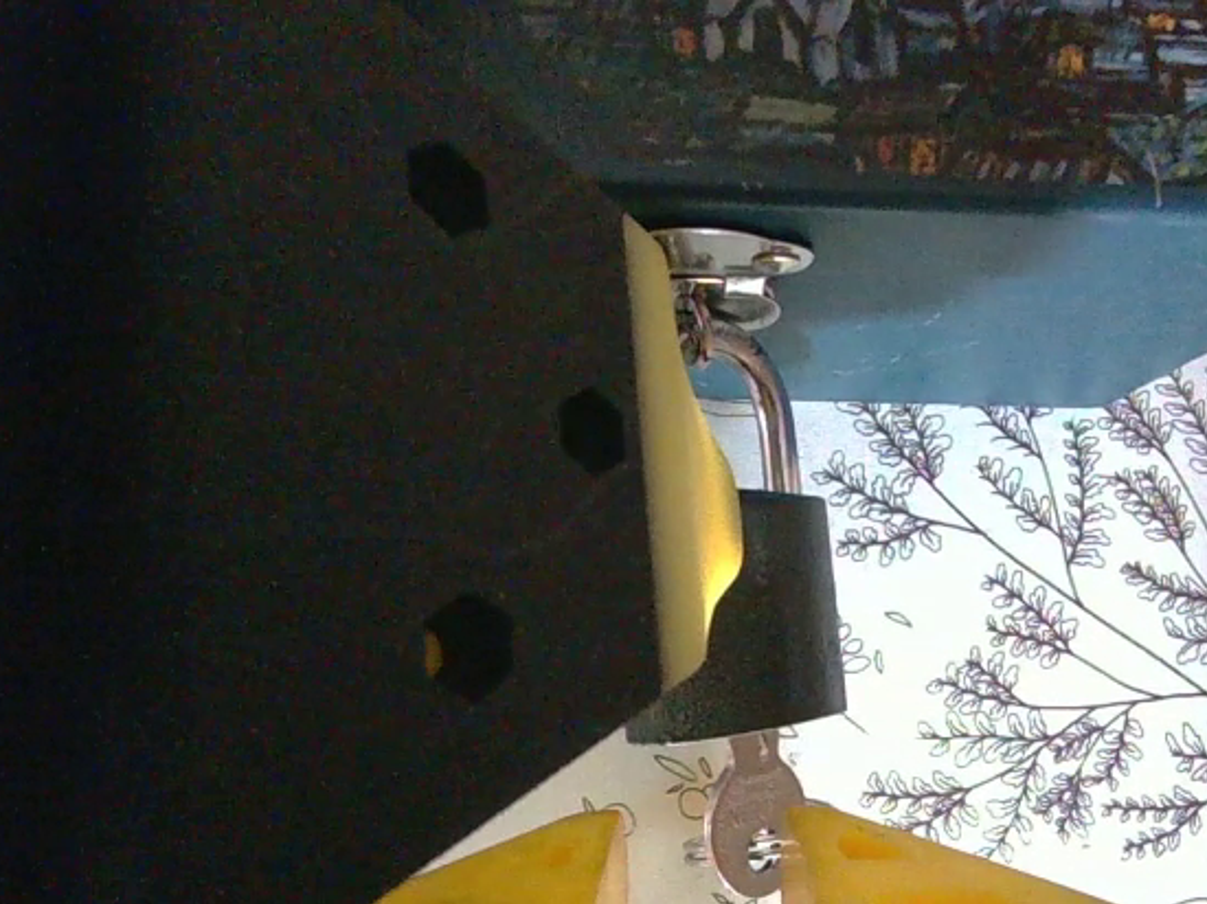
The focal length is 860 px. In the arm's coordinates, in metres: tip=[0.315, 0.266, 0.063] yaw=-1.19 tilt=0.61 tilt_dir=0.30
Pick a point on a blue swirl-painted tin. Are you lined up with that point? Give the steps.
Blue swirl-painted tin: at (1017, 330)
Spot straight below the gripper: (699, 829)
Offset right in the image ≈ 0.042 m
Offset up in the image ≈ 0.063 m
Image right, in the arm's axes = (cos(yaw), sin(yaw)) = (cos(-1.19), sin(-1.19)) = (0.372, -0.928)
Image up, in the arm's axes = (-sin(yaw), cos(yaw)) = (0.928, 0.372)
Move = offset right * image right + offset up * image up = 0.042 * (0.372, -0.928) + 0.063 * (0.928, 0.372) = (0.074, -0.016) m
Target = tip + move = (0.315, 0.266) + (0.074, -0.016) = (0.389, 0.250) m
Distance to move = sqrt(0.074^2 + (-0.016)^2) = 0.076 m
Lined up (within 0.02 m)? 0.076 >= 0.02, so no
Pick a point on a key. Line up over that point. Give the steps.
Key: at (745, 817)
Spot straight below the gripper: (699, 829)
Offset right in the image ≈ 0.006 m
Offset up in the image ≈ 0.002 m
Image right, in the arm's axes = (cos(yaw), sin(yaw)) = (cos(-1.19), sin(-1.19)) = (0.372, -0.928)
Image up, in the arm's axes = (-sin(yaw), cos(yaw)) = (0.928, 0.372)
Move = offset right * image right + offset up * image up = 0.006 * (0.372, -0.928) + 0.002 * (0.928, 0.372) = (0.004, -0.005) m
Target = tip + move = (0.315, 0.266) + (0.004, -0.005) = (0.319, 0.261) m
Distance to move = sqrt(0.004^2 + (-0.005)^2) = 0.006 m
Lined up to begin with (within 0.02 m)? 0.006 < 0.02, so yes
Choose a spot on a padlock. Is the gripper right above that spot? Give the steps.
Padlock: at (771, 615)
Spot straight below the gripper: (699, 829)
Offset right in the image ≈ 0.008 m
Offset up in the image ≈ 0.026 m
Image right, in the arm's axes = (cos(yaw), sin(yaw)) = (cos(-1.19), sin(-1.19)) = (0.372, -0.928)
Image up, in the arm's axes = (-sin(yaw), cos(yaw)) = (0.928, 0.372)
Move = offset right * image right + offset up * image up = 0.008 * (0.372, -0.928) + 0.026 * (0.928, 0.372) = (0.027, 0.002) m
Target = tip + move = (0.315, 0.266) + (0.027, 0.002) = (0.342, 0.268) m
Distance to move = sqrt(0.027^2 + 0.002^2) = 0.027 m
Lined up (within 0.02 m)? 0.027 >= 0.02, so no
